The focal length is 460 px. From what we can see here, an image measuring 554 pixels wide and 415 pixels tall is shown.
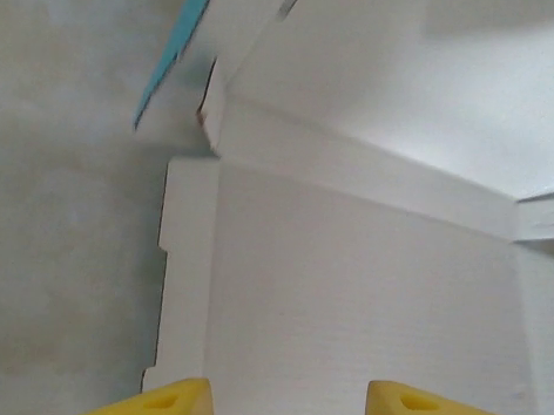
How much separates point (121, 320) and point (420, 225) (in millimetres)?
162

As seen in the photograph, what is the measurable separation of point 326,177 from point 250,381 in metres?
0.106

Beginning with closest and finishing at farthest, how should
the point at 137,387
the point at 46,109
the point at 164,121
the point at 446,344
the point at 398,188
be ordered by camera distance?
the point at 137,387 → the point at 46,109 → the point at 164,121 → the point at 446,344 → the point at 398,188

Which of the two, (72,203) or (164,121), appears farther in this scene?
(164,121)

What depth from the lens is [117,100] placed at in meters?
0.201

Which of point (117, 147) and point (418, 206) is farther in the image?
point (418, 206)

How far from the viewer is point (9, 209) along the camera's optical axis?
0.548ft

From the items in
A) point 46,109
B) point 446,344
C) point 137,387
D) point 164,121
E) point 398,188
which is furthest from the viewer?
point 398,188

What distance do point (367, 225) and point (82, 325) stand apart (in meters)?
0.140

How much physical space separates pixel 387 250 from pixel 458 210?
0.063 metres

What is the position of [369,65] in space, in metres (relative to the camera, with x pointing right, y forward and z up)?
(0.039, 0.195, 0.059)

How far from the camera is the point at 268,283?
200 mm

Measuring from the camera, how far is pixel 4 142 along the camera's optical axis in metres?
0.175

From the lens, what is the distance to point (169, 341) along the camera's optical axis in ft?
0.569

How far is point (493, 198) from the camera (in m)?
0.286

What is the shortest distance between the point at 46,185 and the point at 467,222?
220mm

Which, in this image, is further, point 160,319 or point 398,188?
point 398,188

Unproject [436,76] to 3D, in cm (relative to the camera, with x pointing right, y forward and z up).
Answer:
(6.8, 19.9, 5.6)

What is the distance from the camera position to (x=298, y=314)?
0.658 ft

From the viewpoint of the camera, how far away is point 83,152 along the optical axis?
0.186m

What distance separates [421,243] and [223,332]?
122 mm

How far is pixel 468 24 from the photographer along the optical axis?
0.566 ft

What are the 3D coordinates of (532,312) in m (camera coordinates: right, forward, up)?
(0.151, 0.265, -0.062)
